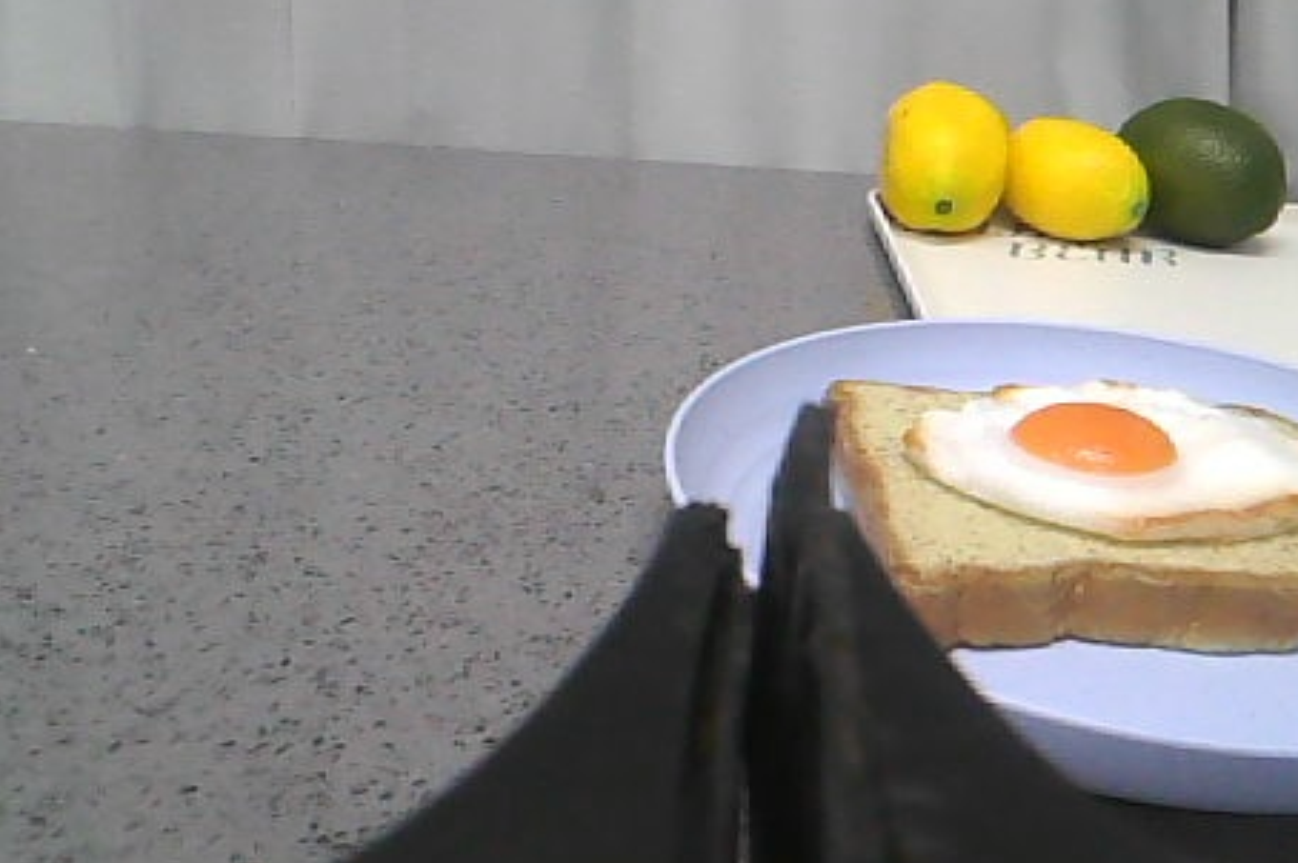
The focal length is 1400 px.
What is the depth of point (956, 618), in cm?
30.4
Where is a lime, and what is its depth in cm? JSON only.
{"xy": [1210, 158], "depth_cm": 65.1}
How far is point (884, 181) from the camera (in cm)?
66.5
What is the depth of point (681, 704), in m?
0.085
